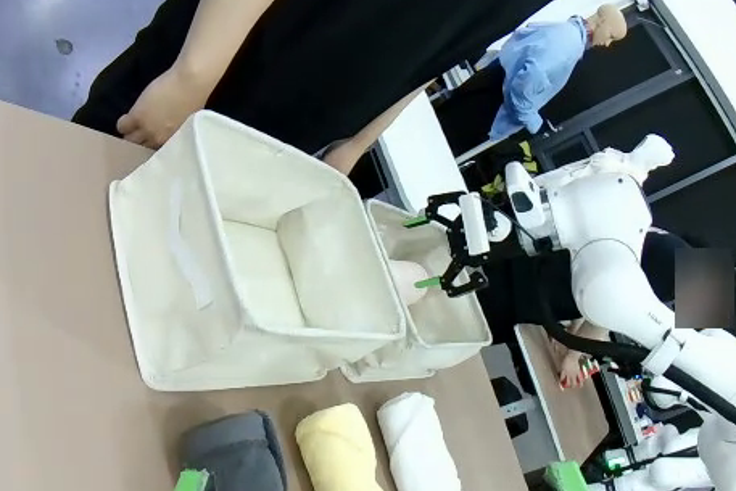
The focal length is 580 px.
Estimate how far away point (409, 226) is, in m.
0.880
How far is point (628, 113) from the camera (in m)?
4.713
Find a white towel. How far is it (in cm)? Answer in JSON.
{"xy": [422, 464], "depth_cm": 73.7}
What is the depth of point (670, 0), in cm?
442.9
